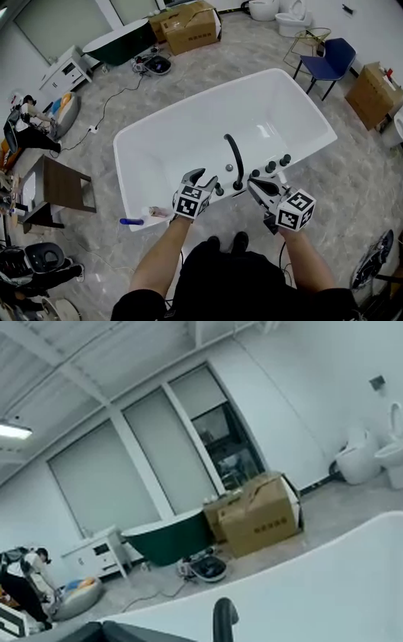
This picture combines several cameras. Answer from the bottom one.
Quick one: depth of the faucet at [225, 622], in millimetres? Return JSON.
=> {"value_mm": 248}
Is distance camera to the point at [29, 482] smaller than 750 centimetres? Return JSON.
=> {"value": true}
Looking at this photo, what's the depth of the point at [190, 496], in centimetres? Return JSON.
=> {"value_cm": 366.3}
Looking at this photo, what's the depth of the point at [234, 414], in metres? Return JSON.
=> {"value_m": 3.745}
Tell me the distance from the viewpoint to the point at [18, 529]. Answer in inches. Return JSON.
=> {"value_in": 129.7}
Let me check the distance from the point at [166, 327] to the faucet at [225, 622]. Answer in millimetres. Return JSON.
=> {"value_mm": 3338}
